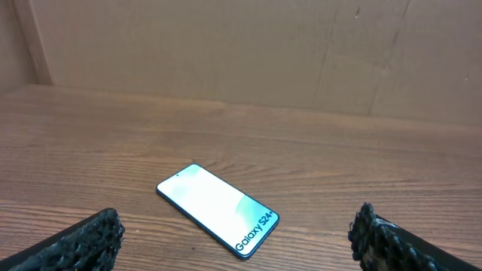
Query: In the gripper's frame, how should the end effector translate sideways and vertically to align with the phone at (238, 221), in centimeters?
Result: 0.4 centimeters to the left and 14.7 centimeters down
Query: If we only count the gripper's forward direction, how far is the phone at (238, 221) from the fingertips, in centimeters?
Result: 14.5 centimeters
